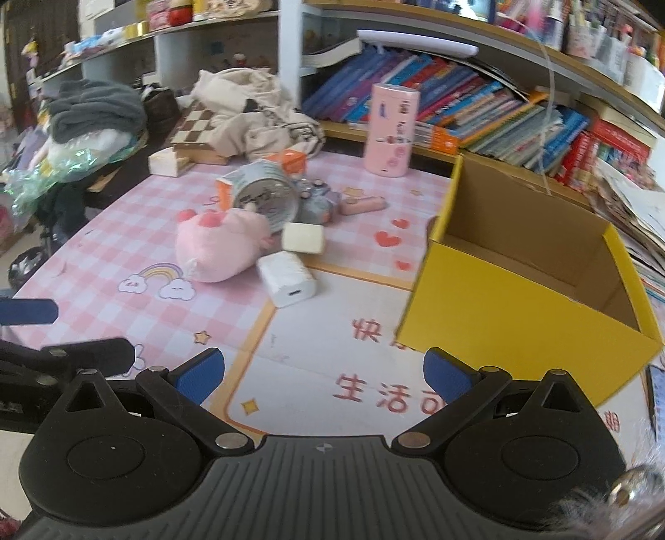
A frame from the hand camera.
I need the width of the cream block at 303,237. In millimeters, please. About 31 mm.
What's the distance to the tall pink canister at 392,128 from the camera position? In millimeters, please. Approximately 479 mm.
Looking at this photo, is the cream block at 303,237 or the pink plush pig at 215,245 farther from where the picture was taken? I'd go with the cream block.
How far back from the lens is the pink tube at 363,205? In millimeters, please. Around 440 mm.
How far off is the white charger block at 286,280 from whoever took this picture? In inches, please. It's about 11.8 in away.
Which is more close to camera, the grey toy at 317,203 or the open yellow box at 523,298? The open yellow box is the nearer one.
